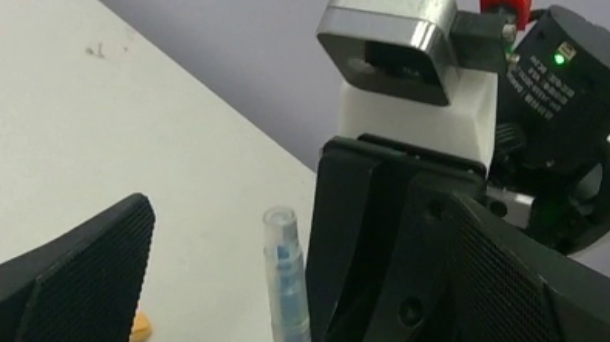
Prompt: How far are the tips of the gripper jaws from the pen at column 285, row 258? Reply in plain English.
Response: About 0.3 inches straight-line.

